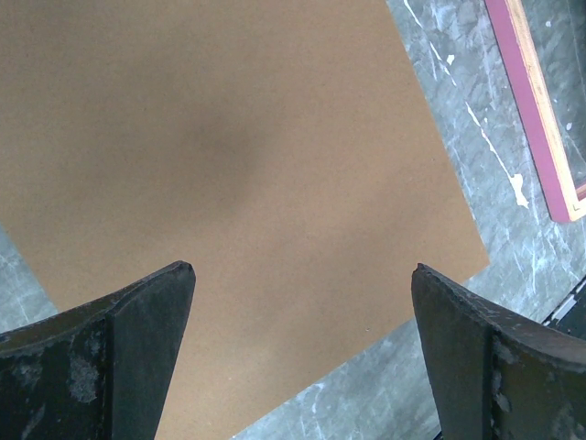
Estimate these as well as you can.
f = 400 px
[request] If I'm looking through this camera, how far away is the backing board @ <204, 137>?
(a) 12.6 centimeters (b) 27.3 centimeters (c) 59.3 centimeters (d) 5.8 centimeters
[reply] b
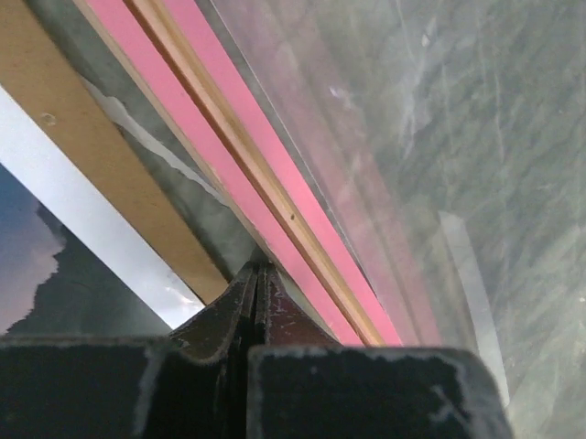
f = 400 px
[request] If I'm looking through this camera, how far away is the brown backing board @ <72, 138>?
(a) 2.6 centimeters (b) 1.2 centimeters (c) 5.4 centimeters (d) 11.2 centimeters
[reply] d
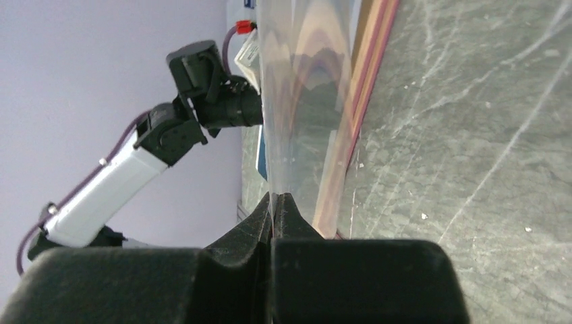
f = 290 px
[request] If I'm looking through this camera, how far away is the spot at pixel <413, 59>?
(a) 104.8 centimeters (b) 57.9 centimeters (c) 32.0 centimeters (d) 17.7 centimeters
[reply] c
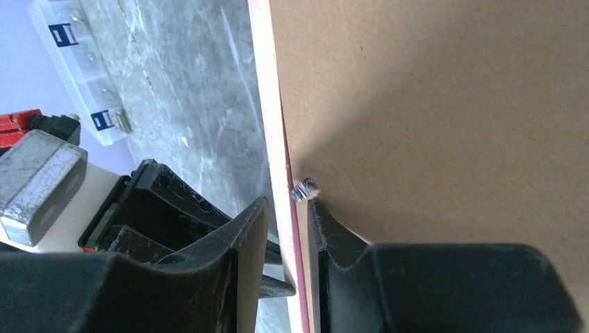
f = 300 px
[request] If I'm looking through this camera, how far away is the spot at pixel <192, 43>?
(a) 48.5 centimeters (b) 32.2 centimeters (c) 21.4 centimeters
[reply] c
